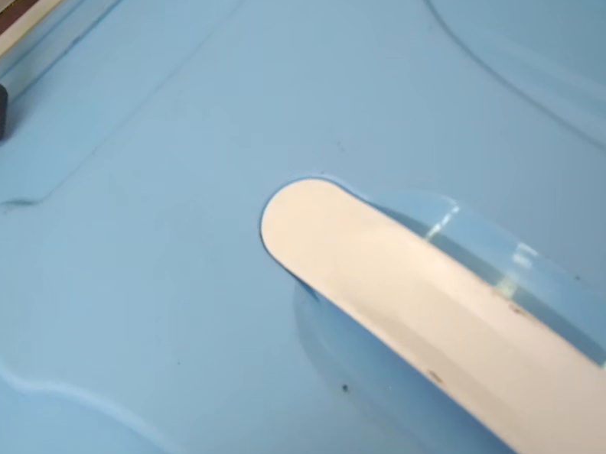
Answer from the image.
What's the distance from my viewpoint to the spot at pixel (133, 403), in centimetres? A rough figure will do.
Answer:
11 cm
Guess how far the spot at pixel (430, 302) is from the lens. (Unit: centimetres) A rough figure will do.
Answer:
12 cm
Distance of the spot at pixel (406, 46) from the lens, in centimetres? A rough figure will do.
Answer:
16 cm
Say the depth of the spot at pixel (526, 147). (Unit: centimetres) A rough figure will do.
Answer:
14 cm
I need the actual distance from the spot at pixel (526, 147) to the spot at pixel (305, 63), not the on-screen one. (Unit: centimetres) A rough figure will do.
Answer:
6 cm
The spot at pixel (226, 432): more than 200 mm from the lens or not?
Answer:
no
